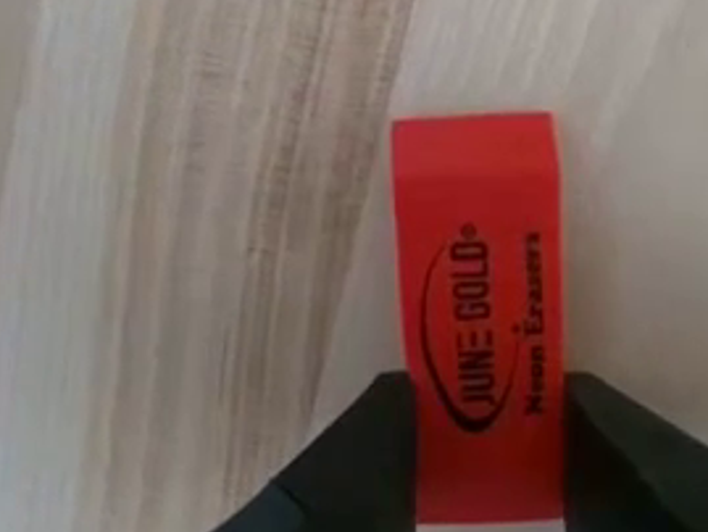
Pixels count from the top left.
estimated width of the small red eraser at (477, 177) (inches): 0.7
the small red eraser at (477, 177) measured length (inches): 1.9
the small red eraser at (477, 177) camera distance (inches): 3.9
